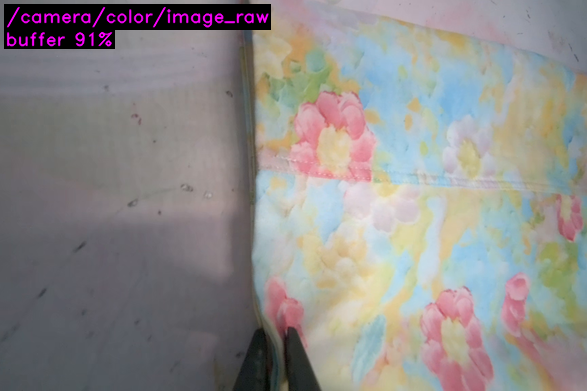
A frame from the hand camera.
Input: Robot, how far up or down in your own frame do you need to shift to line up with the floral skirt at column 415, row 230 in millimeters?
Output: Looks like 24 millimeters up.
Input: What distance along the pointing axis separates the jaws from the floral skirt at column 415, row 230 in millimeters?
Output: Around 38 millimeters to go.
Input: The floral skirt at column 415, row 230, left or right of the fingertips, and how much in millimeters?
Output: It's 74 millimeters to the right.
